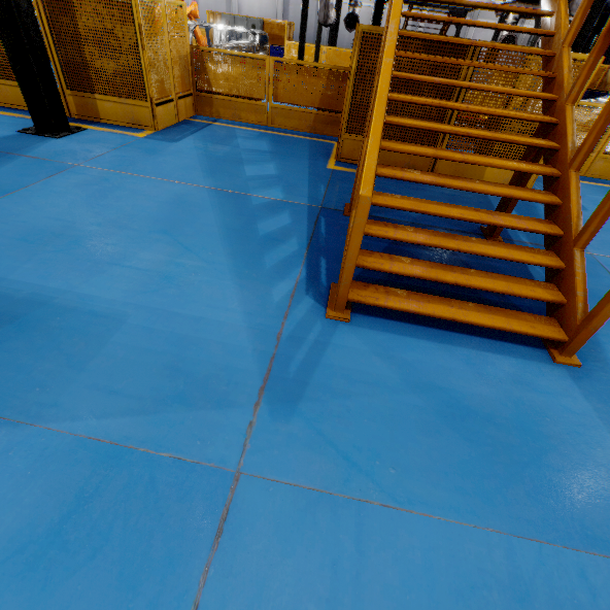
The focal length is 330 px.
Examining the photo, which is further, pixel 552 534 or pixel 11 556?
pixel 552 534

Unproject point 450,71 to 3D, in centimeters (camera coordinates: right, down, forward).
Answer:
(256, -410, 570)

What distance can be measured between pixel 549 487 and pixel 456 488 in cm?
63

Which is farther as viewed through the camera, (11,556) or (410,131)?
(410,131)

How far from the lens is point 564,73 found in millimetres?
3756

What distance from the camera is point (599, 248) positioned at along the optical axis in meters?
4.99

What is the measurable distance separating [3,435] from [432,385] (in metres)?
2.93

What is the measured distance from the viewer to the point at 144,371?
8.09ft

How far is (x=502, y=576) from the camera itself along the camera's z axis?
177 centimetres

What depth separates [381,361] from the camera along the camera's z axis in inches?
110

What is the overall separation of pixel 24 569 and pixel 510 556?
8.07ft

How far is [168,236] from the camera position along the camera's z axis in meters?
3.92

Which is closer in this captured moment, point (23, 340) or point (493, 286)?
point (23, 340)

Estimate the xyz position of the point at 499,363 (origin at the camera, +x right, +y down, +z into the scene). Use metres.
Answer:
(1.71, 0.51, 2.94)

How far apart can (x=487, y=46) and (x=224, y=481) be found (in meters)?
5.47

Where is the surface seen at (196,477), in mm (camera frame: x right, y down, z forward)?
(-640, 1012, 1959)

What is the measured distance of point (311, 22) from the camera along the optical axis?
2785cm

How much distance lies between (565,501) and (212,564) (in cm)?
213

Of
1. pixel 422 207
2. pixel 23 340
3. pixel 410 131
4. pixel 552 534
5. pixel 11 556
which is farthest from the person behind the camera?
pixel 410 131

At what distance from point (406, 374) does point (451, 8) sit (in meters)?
19.5

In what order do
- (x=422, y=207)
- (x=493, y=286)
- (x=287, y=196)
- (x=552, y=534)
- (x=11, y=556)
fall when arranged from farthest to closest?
(x=287, y=196)
(x=422, y=207)
(x=493, y=286)
(x=552, y=534)
(x=11, y=556)

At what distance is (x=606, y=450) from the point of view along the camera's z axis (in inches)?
94.6

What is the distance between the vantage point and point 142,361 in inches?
99.7
